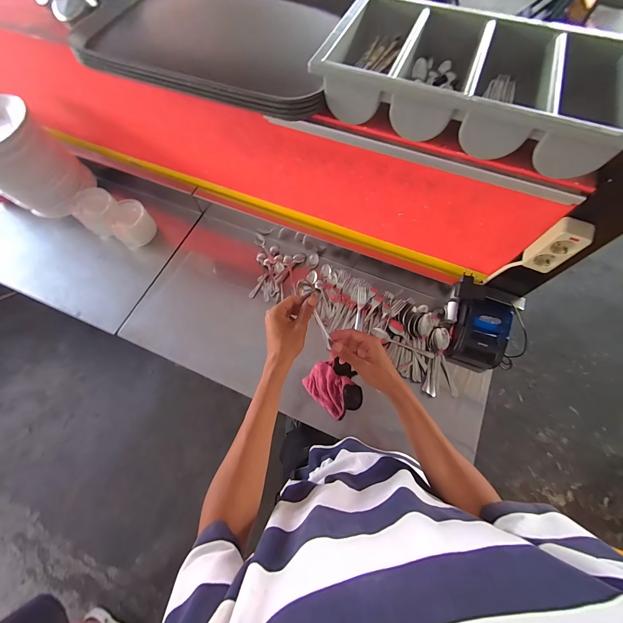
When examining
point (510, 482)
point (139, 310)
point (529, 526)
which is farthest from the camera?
point (510, 482)

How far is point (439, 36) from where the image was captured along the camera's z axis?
59.7 centimetres

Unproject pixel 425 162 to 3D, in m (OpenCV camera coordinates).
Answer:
(0.218, -0.284, 0.536)

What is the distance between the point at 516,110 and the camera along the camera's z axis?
40.2cm

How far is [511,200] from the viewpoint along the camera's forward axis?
54.4 cm

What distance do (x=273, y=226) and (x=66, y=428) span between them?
171.5cm

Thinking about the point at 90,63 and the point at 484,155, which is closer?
the point at 484,155

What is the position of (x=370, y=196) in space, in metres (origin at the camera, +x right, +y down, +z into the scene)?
(0.141, -0.275, 0.674)

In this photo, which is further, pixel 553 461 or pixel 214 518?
pixel 553 461

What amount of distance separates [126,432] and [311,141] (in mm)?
1817

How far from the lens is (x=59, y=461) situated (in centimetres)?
152.8

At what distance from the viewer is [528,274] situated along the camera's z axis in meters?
0.70

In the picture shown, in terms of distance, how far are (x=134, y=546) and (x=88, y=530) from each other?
10.17 inches

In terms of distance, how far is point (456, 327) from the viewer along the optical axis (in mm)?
792

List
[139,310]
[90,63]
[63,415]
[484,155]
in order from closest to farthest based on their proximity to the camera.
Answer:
[484,155], [90,63], [139,310], [63,415]

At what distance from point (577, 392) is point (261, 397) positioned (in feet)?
6.49

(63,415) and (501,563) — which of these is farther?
(63,415)

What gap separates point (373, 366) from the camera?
0.47 m

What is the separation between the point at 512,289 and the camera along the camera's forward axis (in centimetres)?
75.4

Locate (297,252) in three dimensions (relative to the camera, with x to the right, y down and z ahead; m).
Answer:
(-0.046, -0.197, 0.935)

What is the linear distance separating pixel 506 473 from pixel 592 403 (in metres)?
0.65

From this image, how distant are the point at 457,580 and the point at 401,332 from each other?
0.61 meters

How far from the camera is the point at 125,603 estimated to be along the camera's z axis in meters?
1.26
